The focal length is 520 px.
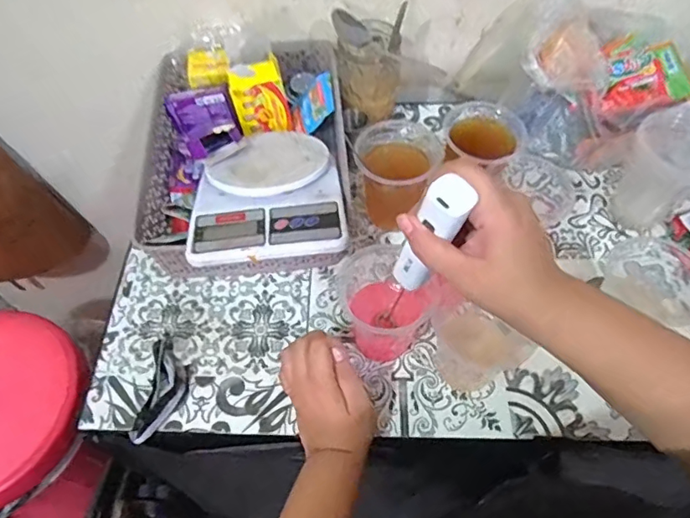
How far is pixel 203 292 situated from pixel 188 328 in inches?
1.80

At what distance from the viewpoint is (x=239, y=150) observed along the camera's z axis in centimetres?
58.6

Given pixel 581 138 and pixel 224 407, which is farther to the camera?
pixel 581 138

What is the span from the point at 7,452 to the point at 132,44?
2.343 feet

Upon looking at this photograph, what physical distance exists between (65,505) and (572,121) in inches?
43.51

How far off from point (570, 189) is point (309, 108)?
0.339 m

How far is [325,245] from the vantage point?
488 mm

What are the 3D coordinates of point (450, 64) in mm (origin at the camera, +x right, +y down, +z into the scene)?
(146, -269, 718)

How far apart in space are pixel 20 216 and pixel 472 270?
871 millimetres

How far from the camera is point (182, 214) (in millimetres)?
545

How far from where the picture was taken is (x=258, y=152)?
58.0 cm

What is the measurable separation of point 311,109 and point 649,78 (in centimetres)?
38.6

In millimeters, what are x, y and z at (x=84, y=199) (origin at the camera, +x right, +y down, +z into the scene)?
(-490, -111, 979)

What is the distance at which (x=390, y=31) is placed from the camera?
630 mm

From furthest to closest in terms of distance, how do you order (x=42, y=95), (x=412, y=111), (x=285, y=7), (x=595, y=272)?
(x=42, y=95) > (x=412, y=111) > (x=285, y=7) > (x=595, y=272)

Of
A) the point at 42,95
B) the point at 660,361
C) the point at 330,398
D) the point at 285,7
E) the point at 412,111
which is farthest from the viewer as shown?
the point at 42,95

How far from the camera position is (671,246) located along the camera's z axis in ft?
1.918

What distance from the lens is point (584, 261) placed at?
1.916 feet

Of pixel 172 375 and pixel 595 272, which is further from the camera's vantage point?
pixel 595 272

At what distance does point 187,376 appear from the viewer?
524mm

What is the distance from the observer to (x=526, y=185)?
64.7 cm

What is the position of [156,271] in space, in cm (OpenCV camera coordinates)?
(-21.6, 1.5, 59.5)

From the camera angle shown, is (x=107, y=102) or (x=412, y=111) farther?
(x=107, y=102)
